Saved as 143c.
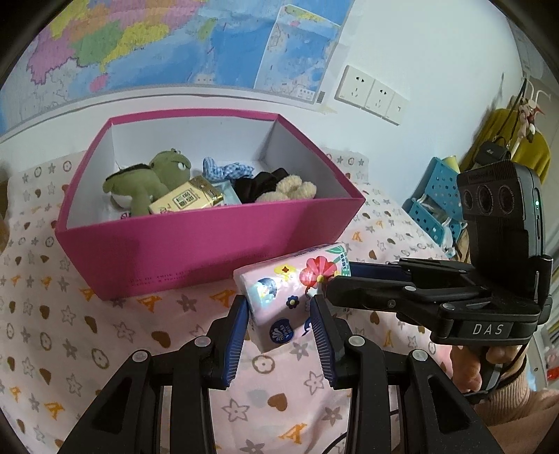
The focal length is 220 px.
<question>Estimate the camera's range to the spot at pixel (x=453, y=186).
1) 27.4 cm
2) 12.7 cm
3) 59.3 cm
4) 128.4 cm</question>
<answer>3</answer>
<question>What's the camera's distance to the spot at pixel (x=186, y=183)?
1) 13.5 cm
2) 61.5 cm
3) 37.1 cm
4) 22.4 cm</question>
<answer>4</answer>
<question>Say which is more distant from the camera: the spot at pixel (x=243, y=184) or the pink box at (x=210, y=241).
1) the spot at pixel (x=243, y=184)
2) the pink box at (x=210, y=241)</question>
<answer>1</answer>
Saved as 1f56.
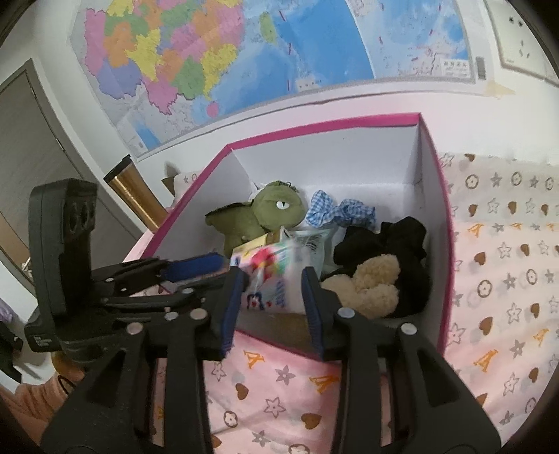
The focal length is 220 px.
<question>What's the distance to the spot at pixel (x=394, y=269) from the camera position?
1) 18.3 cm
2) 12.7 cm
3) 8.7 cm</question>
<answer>2</answer>
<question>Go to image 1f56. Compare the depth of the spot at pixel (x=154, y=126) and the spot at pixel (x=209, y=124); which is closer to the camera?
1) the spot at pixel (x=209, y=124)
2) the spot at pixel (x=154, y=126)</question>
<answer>1</answer>
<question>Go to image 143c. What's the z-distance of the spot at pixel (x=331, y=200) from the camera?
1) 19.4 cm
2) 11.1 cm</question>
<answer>1</answer>
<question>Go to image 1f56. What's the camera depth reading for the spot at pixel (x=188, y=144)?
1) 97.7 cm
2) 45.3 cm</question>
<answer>2</answer>
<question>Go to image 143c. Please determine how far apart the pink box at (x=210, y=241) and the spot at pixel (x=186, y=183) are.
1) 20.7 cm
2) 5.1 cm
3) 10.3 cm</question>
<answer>3</answer>
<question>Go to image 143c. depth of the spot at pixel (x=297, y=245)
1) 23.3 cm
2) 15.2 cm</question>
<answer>1</answer>
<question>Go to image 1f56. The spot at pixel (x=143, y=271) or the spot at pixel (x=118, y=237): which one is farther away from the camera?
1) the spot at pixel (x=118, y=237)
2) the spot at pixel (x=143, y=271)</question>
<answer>1</answer>
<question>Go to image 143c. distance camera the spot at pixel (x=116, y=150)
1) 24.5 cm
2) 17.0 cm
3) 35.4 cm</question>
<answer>1</answer>
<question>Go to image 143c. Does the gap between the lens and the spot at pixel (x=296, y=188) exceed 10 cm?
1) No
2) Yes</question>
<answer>2</answer>
